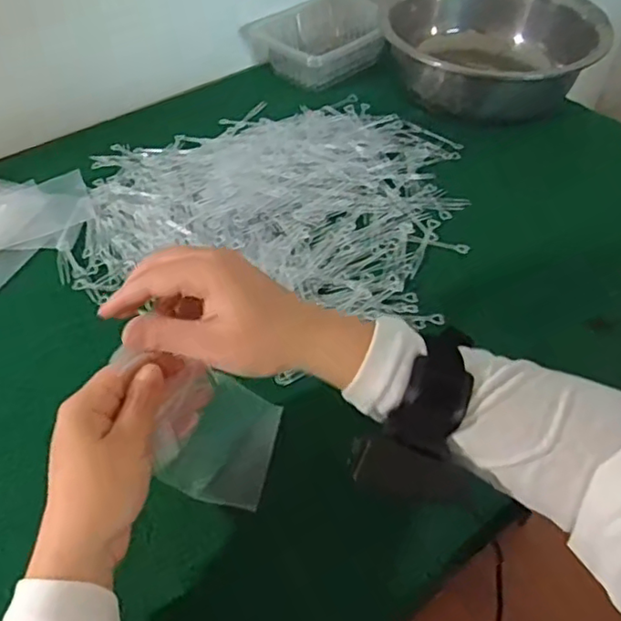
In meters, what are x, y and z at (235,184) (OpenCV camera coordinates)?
(-0.075, -0.126, 0.591)

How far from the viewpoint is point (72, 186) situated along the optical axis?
610mm

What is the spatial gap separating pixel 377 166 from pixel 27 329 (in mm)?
383

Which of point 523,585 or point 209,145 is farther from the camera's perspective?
point 209,145

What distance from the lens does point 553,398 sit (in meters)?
0.350

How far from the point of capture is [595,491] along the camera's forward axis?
339 millimetres

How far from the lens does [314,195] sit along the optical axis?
0.606m

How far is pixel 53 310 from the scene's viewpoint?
52.1 cm

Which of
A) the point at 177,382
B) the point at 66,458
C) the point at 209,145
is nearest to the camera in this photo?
the point at 66,458

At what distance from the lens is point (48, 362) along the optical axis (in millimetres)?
487

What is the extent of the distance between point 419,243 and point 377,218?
5.1 cm

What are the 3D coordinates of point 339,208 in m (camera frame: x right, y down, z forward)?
(0.029, -0.104, 0.602)

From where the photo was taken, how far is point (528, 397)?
351 millimetres

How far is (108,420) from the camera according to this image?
1.140ft

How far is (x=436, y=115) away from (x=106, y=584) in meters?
0.628

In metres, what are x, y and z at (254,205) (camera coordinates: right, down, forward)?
(-0.055, -0.103, 0.582)

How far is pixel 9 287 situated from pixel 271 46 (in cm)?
43.5

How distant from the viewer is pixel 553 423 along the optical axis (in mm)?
345

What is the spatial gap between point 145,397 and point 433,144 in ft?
1.512

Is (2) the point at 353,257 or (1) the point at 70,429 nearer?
(1) the point at 70,429

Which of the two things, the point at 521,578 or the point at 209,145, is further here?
the point at 209,145

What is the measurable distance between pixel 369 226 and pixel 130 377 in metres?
0.308

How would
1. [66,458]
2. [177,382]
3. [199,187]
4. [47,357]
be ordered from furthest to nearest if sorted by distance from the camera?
[199,187] → [47,357] → [177,382] → [66,458]
